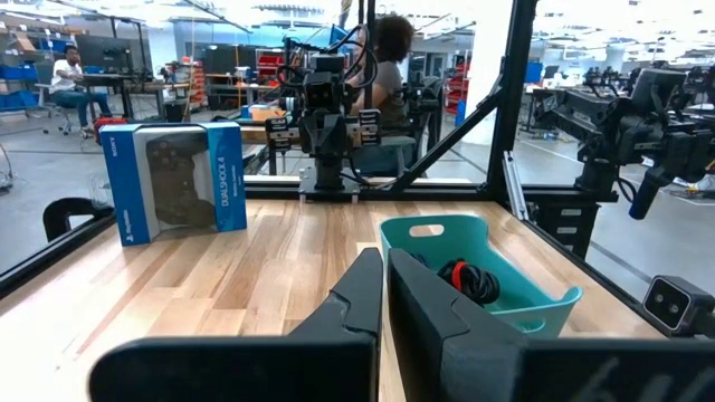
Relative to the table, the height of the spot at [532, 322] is 7 cm.
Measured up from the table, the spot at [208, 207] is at 3 cm.
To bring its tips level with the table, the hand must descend 20 cm.
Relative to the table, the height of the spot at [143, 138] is 15 cm.
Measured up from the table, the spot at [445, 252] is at 3 cm.
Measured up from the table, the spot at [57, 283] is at 0 cm.
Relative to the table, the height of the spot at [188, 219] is 2 cm.
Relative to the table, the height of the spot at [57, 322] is 0 cm.
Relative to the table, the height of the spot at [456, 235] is 6 cm.
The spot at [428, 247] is 4 cm above the table.
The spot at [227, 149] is 13 cm above the table.
